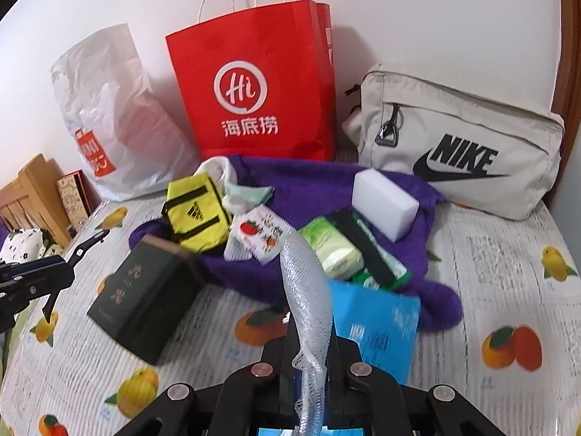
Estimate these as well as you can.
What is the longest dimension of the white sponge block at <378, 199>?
about 8.6 cm

